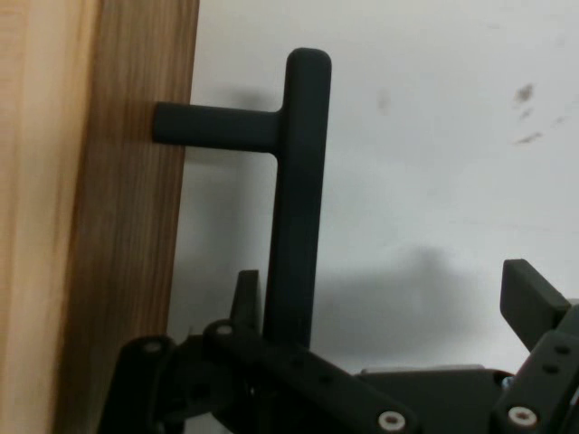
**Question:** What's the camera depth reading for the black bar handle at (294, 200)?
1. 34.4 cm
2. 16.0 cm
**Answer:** 2.

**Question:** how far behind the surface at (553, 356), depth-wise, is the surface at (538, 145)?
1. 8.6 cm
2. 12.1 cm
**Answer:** 2.

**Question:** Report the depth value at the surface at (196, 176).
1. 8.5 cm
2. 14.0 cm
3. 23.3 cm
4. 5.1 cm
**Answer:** 3.

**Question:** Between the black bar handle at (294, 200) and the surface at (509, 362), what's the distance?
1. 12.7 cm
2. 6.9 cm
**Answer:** 1.

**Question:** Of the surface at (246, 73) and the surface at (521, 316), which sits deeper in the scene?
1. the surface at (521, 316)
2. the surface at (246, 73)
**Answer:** 2.

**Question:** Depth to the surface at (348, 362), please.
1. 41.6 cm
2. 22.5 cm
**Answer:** 2.

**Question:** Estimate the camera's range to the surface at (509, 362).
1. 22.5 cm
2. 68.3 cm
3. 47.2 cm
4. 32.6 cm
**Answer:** 1.

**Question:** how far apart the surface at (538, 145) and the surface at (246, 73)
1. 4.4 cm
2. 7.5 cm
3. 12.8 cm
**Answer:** 3.

